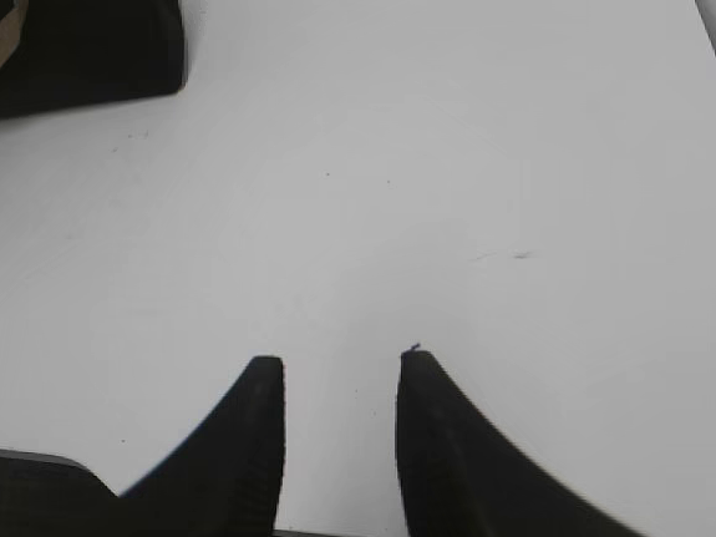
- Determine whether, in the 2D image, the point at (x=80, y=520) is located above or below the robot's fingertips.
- below
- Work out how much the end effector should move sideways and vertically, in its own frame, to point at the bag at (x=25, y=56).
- left: 21.1 centimetres, up: 3.6 centimetres
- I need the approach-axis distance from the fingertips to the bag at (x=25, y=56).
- approximately 35.1 centimetres
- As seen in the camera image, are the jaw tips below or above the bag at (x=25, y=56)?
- below
